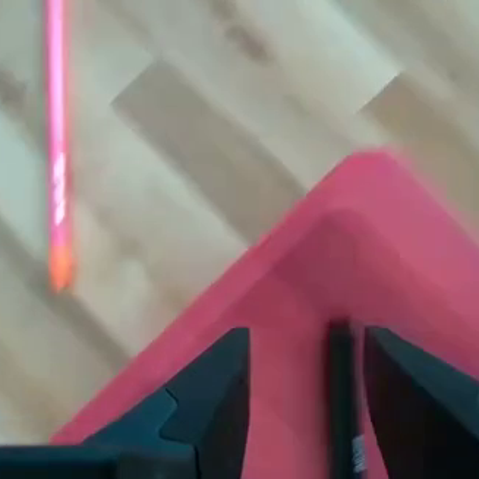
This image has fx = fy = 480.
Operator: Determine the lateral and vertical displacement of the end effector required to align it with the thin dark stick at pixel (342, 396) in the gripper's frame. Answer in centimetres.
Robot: 2.8 centimetres right / 9.9 centimetres down.
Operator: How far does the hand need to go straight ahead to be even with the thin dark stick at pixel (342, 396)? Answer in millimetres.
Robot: Around 117 millimetres.
